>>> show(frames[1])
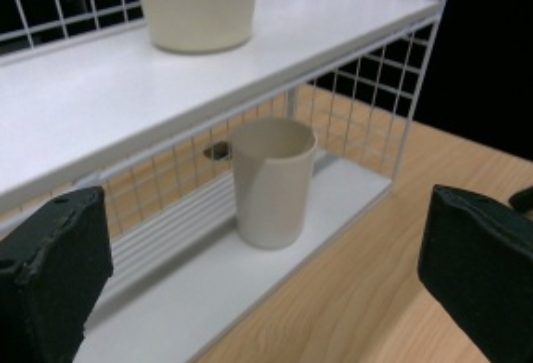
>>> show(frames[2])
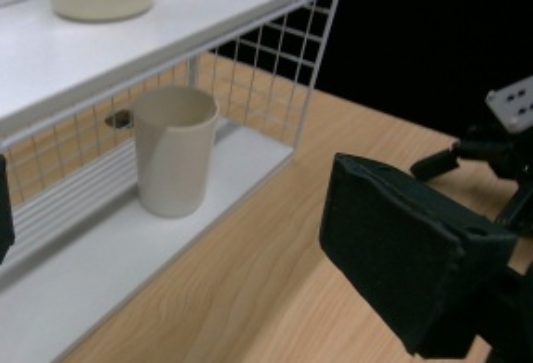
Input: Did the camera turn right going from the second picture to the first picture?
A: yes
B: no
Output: B
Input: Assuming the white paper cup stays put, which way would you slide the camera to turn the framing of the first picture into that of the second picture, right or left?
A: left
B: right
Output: B
